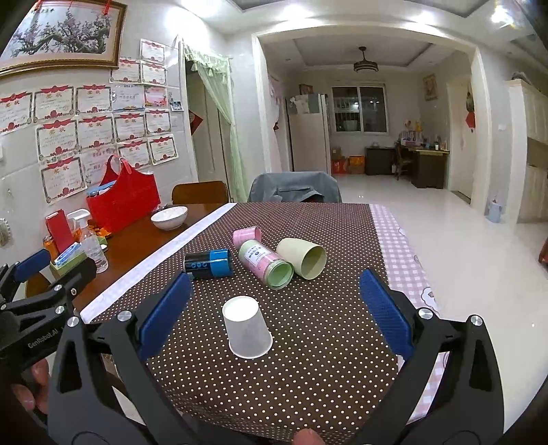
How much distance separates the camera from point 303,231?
0.67 metres

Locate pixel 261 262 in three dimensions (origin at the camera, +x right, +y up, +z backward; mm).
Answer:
(-29, -104, -428)

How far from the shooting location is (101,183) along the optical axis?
895 mm

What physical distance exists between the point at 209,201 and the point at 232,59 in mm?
2125

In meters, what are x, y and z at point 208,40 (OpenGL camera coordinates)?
(-0.743, 1.922, -1.706)

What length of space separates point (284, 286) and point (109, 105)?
135.7cm

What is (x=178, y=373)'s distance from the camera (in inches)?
9.06

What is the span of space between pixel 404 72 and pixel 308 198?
4770 mm

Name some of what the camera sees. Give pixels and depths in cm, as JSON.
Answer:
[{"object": "dotted tablecloth", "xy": [325, 377], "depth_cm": 22.5}]

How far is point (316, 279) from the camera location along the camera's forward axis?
0.45 metres

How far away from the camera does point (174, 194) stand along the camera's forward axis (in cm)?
129.0

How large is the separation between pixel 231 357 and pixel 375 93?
541.5cm

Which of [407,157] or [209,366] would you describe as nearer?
[209,366]

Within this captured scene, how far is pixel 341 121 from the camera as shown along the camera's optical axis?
4.58m

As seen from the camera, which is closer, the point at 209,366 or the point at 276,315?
the point at 209,366

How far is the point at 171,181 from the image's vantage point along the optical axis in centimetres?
149.6

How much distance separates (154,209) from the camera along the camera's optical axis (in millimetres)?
1088
